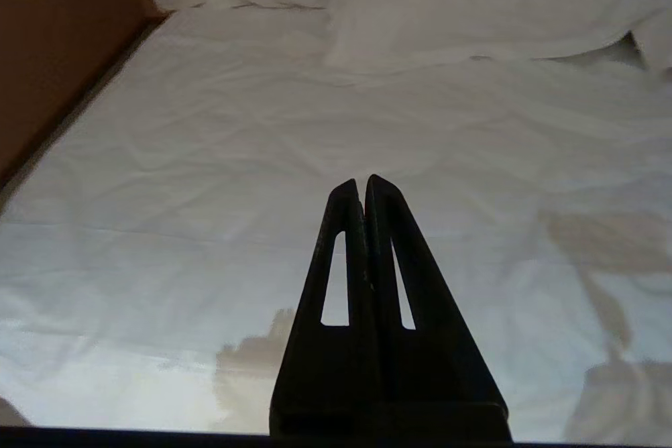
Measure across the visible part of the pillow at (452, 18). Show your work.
Actual span ≈ 60.2 cm
Edge pixels: (332, 18), (642, 18)
Apparent span = 642 − 332 = 310 px
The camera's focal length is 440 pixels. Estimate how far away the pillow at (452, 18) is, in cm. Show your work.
Depth = focal length × actual span / apparent span = 440 × 60.2 / 310 = 85.4 cm
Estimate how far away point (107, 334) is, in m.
0.504
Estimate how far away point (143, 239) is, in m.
0.572
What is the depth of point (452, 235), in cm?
56.2
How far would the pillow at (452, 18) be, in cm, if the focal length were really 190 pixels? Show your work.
Depth = focal length × actual span / apparent span = 190 × 60.2 / 310 = 36.9 cm
